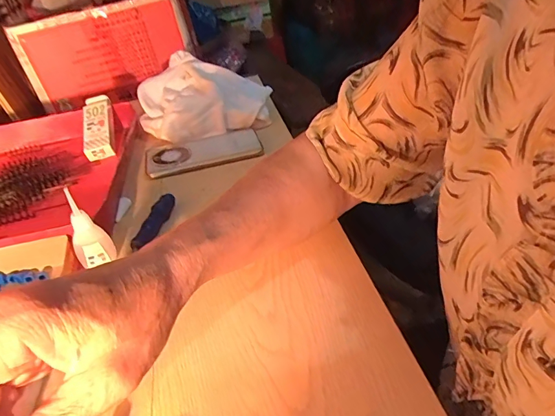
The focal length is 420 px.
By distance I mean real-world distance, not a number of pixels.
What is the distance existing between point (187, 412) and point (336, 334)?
125 mm

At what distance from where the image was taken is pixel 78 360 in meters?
0.19

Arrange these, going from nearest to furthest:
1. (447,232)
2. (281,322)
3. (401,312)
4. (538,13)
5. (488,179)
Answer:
1. (538,13)
2. (488,179)
3. (447,232)
4. (281,322)
5. (401,312)

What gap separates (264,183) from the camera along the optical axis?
325mm

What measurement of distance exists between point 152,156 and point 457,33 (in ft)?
1.44

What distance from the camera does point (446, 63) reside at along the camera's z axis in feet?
0.92

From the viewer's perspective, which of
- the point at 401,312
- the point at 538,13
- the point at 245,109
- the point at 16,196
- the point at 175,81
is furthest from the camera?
the point at 401,312

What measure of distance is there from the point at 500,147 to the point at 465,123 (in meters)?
0.03

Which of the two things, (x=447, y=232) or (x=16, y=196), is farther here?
(x=16, y=196)

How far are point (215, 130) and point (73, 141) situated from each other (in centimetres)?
23.8

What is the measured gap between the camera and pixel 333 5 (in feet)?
8.45

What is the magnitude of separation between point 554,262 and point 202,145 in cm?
50.0

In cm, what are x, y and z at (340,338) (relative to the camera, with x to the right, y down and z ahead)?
(5.0, 10.4, 32.9)

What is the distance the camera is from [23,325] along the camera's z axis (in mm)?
175

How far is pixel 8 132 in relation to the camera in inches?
26.23

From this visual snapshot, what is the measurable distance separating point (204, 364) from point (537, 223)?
0.25 meters

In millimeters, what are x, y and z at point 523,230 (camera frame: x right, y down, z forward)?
(134, 12, 226)

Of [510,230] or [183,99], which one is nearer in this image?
[510,230]

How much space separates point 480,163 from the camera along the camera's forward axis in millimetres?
259

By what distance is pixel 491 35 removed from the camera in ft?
0.79

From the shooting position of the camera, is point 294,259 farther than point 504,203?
Yes

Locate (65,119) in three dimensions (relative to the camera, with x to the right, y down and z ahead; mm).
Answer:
(-349, -146, 681)

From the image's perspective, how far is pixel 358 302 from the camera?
0.36 meters
